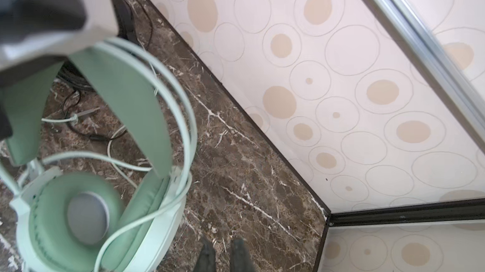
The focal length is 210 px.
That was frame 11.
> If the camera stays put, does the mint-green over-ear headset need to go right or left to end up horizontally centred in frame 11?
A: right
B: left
A
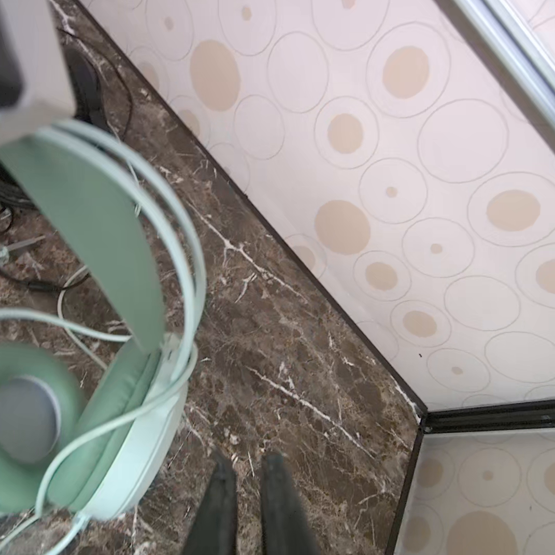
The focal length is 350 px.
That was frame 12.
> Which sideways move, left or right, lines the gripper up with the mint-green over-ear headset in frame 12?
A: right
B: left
B
